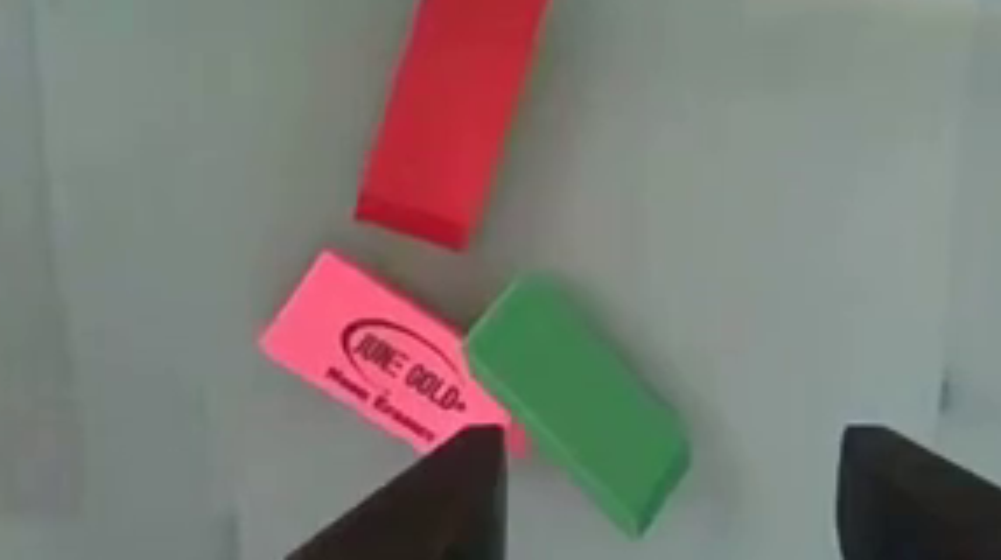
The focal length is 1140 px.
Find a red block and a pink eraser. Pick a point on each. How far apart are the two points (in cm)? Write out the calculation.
Red block: at (460, 78), depth ≈ 19.3 cm
Pink eraser: at (351, 334), depth ≈ 19.8 cm
Gap in the image plane ≈ 4.8 cm
Depth gap = 19.8 - 19.3 = 0.5 cm
Total distance = sqrt(gap in the image plane^2 + depth gap^2) = sqrt(4.8^2 + 0.5^2) = 4.8 cm
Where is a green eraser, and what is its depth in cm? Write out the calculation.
Position in the image: (554, 369)
Edges: (494, 305), (666, 495)
Size in pixels = sqrt((666 - 494)^2 + (495 - 305)^2) = 256 px
True size ≈ 4.7 cm
Distance = focal length * true size / size in pixels = 1140 * 4.7 / 256 = 20.9 cm
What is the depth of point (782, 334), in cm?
22.0
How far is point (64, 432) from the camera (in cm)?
21.0
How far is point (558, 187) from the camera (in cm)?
20.8
